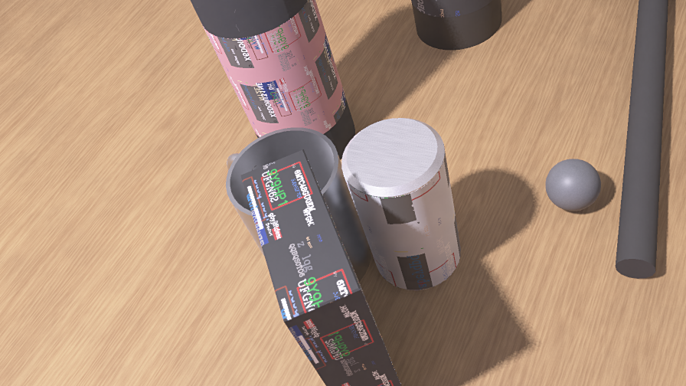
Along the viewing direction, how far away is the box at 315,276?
29.6 cm.

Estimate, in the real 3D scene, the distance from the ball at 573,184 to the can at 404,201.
14.7 cm.

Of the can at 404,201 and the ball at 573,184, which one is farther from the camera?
The ball.

